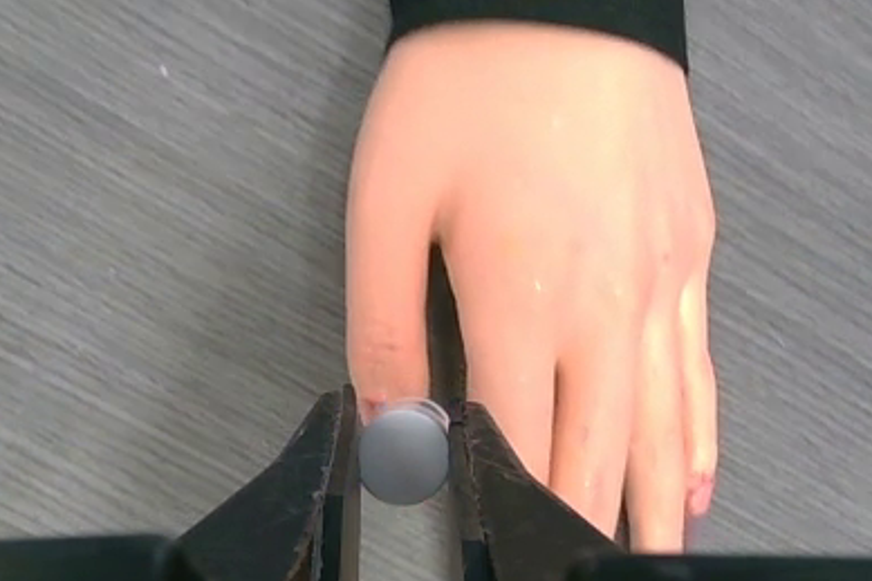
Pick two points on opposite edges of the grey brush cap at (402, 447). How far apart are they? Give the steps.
Actual size: about 1.6 cm
Edge pixels: (400, 505), (404, 405)
Size in the image = sqrt((404 - 400)^2 + (505 - 405)^2) = 100 px
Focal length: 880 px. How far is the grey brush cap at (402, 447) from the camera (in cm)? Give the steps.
Distance from the camera = focal length * actual size / size in the image = 880 * 1.6 / 100 = 14.1 cm
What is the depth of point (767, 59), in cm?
23.8
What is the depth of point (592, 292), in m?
0.18
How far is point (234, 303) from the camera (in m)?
0.20
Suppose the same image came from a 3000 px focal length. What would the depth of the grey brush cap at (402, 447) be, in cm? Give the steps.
Distance from the camera = focal length * actual size / size in the image = 3000 * 1.6 / 100 = 48.0 cm
